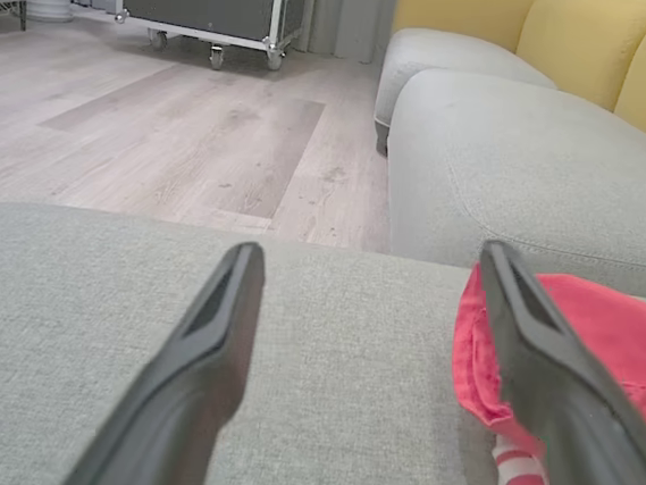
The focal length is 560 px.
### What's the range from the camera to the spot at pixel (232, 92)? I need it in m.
2.22 m

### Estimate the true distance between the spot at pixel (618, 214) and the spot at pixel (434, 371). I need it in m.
0.47 m

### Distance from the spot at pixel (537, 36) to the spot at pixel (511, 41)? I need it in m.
0.31 m

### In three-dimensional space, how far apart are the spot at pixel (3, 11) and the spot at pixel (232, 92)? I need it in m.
1.49 m

